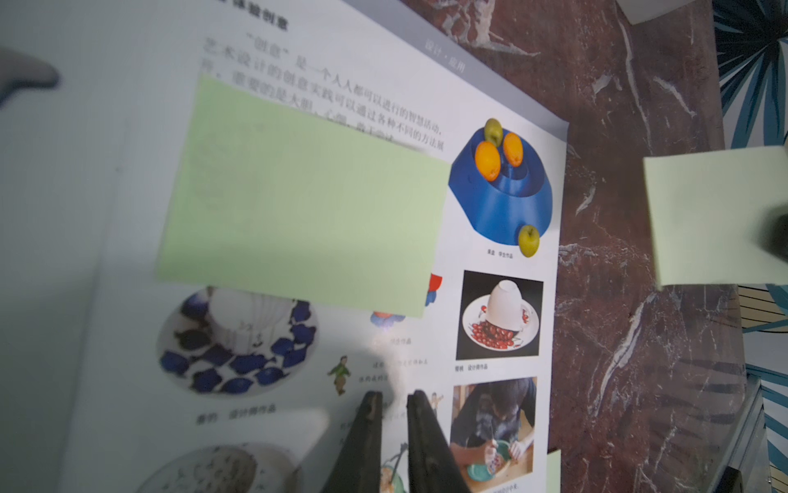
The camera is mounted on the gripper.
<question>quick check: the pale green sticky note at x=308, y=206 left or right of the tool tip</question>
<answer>left</answer>
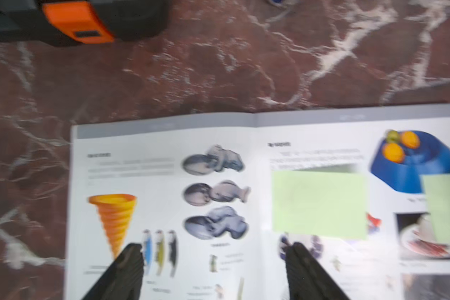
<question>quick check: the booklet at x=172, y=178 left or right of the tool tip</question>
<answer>left</answer>
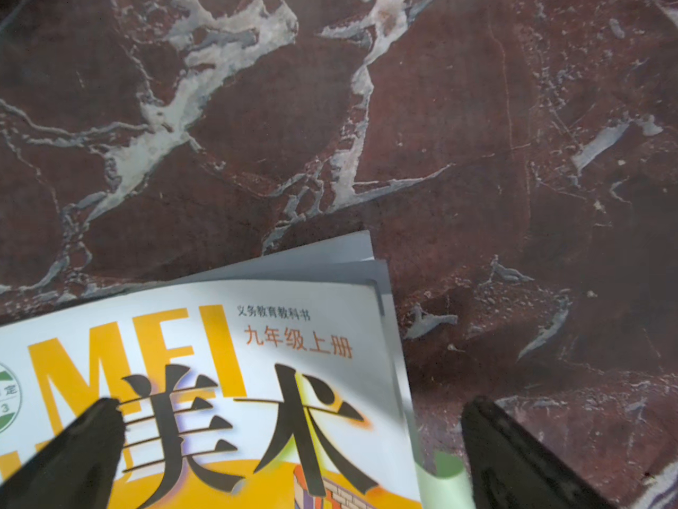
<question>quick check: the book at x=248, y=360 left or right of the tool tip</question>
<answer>left</answer>
